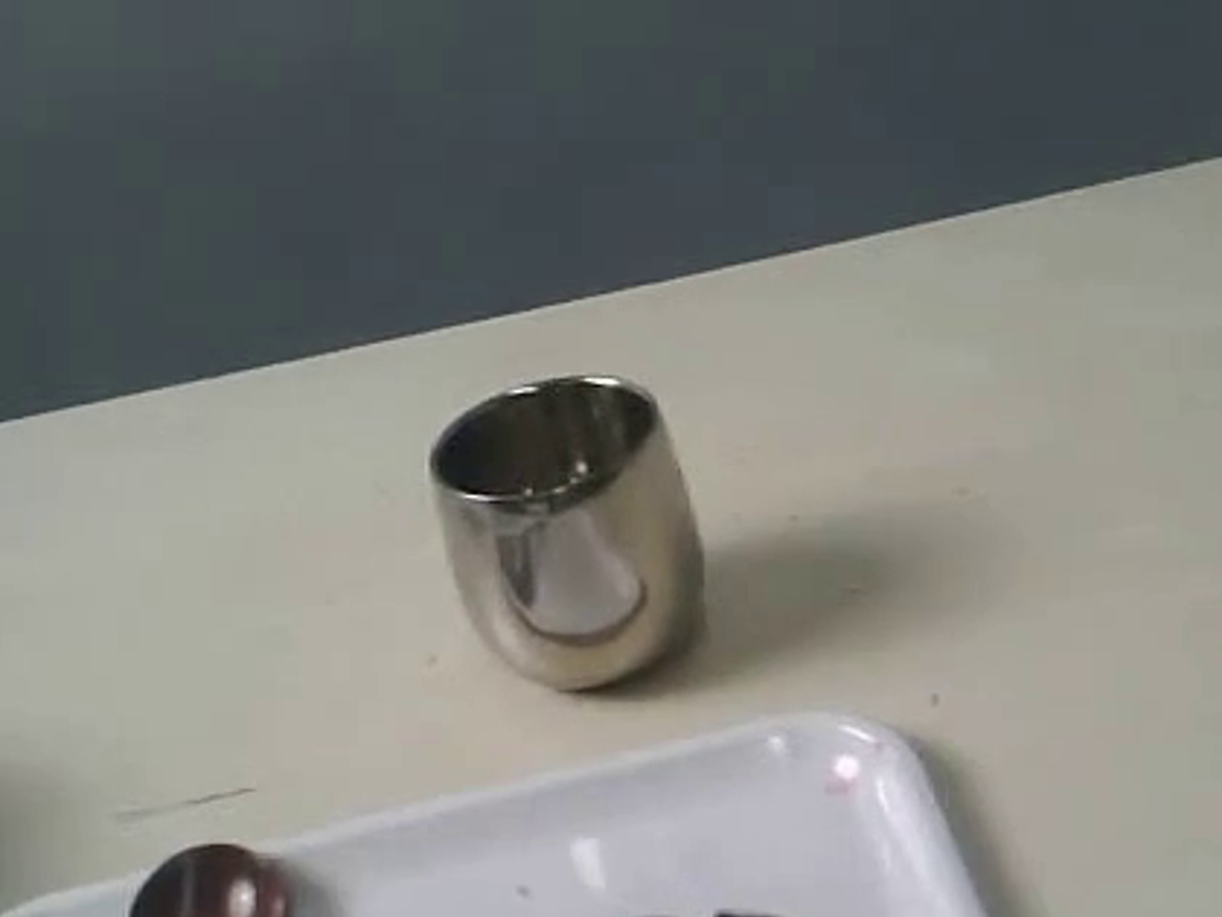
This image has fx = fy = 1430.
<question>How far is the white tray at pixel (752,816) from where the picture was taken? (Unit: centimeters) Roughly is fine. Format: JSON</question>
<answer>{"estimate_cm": 37}</answer>
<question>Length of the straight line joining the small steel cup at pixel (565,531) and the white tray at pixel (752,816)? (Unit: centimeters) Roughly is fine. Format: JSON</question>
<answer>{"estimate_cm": 9}</answer>
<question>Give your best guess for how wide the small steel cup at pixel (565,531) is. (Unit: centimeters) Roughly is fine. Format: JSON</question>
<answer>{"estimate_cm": 7}</answer>
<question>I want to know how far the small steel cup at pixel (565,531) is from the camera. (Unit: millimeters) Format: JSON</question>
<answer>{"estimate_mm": 381}</answer>
